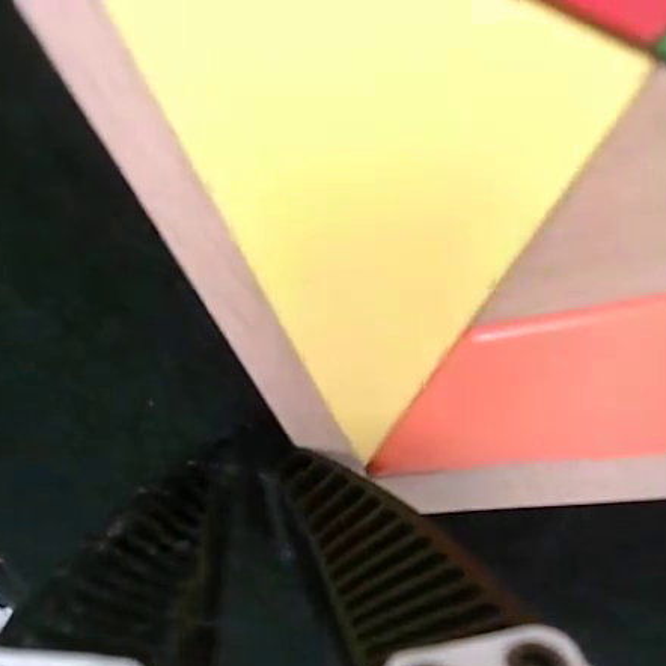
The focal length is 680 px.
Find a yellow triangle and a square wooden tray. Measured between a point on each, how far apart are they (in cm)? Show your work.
Yellow triangle: at (357, 166), depth ≈ 8.4 cm
Square wooden tray: at (161, 196), depth ≈ 9.3 cm
Gap across the image ≈ 2.6 cm
Depth gap = 9.3 - 8.4 = 0.9 cm
Straight-line distance = sqrt(gap across the image^2 + depth gap^2) = sqrt(2.6^2 + 0.9^2) = 2.8 cm
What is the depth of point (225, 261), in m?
0.098
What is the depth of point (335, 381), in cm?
10.7
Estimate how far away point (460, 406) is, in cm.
10.4
